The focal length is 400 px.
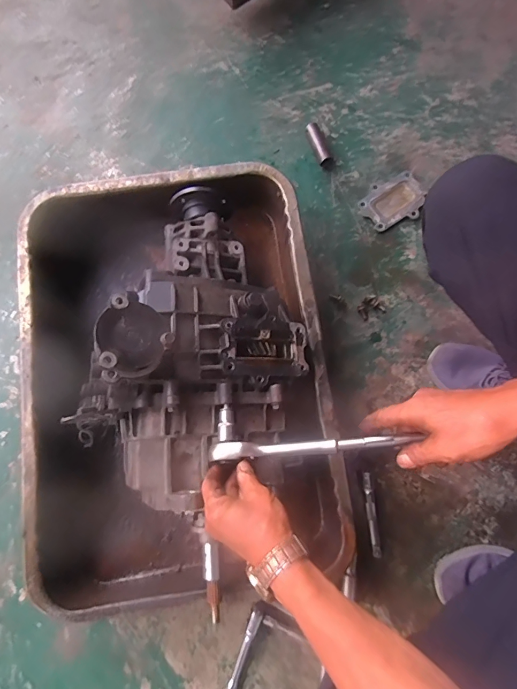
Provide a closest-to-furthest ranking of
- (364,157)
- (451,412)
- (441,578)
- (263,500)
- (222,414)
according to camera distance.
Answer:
(451,412), (263,500), (222,414), (441,578), (364,157)

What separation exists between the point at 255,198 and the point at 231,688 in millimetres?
752

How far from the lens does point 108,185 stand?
630 millimetres

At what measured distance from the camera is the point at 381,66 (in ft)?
2.60

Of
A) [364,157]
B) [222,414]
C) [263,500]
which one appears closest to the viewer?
[263,500]

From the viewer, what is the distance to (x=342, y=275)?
2.320 feet

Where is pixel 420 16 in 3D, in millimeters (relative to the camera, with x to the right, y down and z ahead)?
(331, -671, 818)

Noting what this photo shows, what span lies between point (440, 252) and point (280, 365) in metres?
0.23

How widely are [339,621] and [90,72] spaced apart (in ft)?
3.17

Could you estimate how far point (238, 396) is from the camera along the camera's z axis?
503 mm

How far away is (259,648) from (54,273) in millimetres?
657

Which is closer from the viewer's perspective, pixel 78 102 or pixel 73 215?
pixel 73 215

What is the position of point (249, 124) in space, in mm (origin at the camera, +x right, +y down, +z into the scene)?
(-17, -422, 769)

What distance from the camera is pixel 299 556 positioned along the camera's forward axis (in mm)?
363

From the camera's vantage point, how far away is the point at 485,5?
820 mm

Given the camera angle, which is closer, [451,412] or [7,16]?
[451,412]

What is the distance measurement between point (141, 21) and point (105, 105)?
19.6 centimetres

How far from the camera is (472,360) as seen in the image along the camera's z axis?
635 millimetres

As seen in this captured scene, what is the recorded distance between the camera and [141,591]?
0.58 m

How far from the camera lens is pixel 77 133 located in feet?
2.50

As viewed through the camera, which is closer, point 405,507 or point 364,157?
point 405,507

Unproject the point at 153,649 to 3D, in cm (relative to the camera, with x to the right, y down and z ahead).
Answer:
(-15.8, 45.8, 60.0)

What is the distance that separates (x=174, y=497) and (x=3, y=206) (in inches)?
25.37
